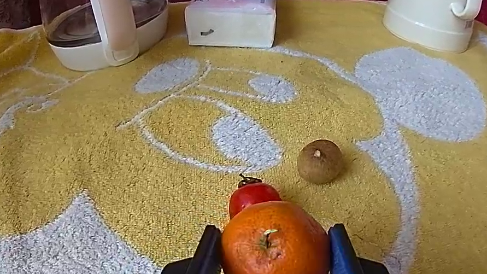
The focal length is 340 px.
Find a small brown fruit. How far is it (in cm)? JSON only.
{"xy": [321, 160], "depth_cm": 19.1}
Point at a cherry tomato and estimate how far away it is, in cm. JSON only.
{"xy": [251, 190], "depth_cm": 16.7}
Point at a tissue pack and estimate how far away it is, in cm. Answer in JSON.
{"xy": [230, 10], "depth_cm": 31.4}
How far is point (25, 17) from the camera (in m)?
0.703
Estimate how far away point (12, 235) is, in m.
0.156
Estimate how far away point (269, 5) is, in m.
0.317
